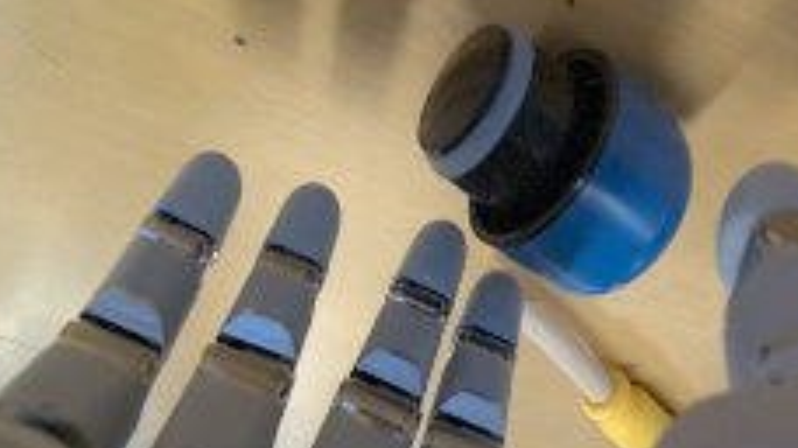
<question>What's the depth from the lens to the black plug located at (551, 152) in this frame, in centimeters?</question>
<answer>Its depth is about 14.4 cm.</answer>
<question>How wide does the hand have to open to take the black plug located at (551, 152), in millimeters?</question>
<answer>My estimate is 53 mm.</answer>
